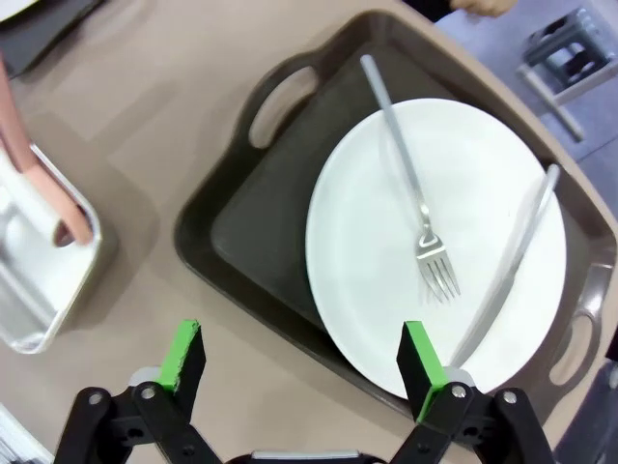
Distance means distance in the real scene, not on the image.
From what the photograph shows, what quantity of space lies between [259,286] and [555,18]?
239.1 centimetres

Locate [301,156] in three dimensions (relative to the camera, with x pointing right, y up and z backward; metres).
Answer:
(-0.007, 0.068, -0.279)

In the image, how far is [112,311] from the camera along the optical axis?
0.813ft

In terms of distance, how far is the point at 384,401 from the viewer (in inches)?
10.10

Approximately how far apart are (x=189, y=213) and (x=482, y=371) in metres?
0.279

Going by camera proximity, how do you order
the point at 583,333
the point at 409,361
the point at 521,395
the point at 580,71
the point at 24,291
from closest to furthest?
the point at 521,395, the point at 409,361, the point at 24,291, the point at 583,333, the point at 580,71

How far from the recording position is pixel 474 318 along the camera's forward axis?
11.07 inches

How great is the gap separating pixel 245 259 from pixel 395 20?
26.3 centimetres

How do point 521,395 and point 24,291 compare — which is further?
point 24,291

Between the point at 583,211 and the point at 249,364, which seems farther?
the point at 583,211

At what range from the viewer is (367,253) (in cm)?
26.8

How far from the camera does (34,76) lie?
0.247 m

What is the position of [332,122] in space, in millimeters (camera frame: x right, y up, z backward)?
(19, 100, -286)

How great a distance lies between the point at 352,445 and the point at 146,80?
36.8cm

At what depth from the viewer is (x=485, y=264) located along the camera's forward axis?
287mm

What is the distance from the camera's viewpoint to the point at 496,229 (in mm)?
290

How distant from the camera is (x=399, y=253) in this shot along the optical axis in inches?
10.84

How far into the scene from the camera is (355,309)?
260 millimetres

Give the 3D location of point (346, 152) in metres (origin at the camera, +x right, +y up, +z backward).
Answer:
(0.028, 0.068, -0.263)

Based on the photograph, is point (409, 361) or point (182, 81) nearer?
point (409, 361)

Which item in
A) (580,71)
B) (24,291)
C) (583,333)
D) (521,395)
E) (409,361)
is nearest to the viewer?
(521,395)

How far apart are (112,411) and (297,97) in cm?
26.9

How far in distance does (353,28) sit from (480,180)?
0.181 m
